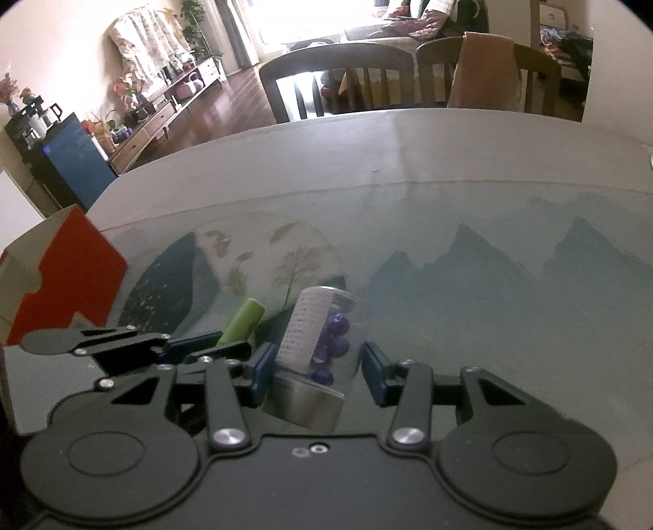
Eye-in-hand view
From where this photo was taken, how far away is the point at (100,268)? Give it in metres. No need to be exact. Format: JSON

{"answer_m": 0.29}

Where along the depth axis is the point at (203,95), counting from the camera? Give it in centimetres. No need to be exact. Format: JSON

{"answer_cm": 344}

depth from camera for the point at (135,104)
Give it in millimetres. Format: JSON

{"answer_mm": 2315}

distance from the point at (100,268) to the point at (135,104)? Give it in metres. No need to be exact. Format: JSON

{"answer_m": 3.16}

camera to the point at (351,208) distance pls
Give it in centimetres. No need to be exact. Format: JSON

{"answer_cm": 30}

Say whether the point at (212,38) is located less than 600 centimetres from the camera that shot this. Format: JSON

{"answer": true}

